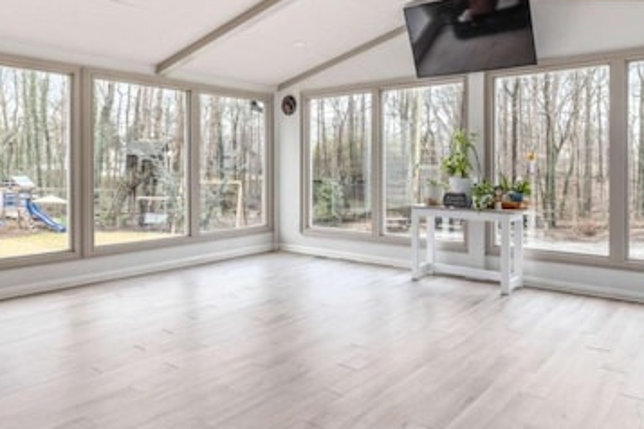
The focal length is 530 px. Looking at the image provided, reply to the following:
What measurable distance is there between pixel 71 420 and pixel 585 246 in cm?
471

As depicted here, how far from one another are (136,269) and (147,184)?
104 centimetres

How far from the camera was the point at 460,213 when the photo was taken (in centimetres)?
555

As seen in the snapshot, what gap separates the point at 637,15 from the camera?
4714mm

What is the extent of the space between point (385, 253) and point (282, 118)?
2.72m

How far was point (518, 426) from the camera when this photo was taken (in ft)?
8.71

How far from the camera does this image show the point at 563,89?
5.33 m

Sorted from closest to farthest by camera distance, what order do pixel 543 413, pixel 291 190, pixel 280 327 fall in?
pixel 543 413 → pixel 280 327 → pixel 291 190

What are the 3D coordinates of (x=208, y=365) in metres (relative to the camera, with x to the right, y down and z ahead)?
(-0.73, 0.98, 3.66)

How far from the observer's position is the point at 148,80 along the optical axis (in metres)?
6.64

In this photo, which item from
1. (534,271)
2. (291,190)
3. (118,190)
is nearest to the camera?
(534,271)

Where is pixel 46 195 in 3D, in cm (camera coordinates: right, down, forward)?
(-291, -23, 600)

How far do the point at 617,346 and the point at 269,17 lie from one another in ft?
14.5

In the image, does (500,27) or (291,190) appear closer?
(500,27)

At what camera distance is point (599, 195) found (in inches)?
203

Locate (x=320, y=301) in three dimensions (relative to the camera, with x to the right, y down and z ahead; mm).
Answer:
(8, 832, 5194)

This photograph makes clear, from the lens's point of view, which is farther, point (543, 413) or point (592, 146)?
point (592, 146)

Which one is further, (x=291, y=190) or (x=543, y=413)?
(x=291, y=190)

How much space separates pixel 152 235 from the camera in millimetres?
6904

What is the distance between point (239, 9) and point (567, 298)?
4.37 meters

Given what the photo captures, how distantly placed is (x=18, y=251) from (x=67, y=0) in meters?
2.60

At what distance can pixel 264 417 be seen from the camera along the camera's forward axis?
2902 mm

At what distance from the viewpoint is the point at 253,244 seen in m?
8.03
